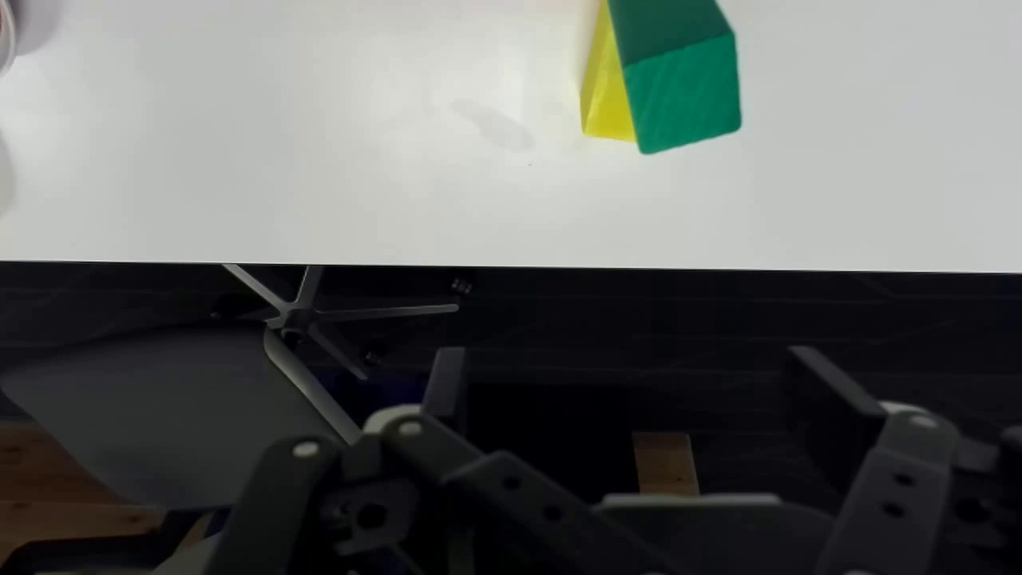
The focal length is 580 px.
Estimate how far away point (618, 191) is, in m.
0.292
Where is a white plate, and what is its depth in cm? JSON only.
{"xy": [9, 34], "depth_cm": 23.8}
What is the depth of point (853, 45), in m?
0.238
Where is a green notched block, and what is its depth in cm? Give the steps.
Location: (675, 37)
Opposite edges: (623, 78), (736, 55)
Size in pixels = √((736 - 623)² + (78 - 55)²) = 115 px
Actual size ≈ 2.9 cm
Depth = focal length · actual size / size in pixels = 580 · 2.9 / 115 = 14.6 cm
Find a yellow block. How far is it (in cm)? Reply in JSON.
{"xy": [604, 97], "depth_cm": 22.6}
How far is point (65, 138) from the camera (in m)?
0.281
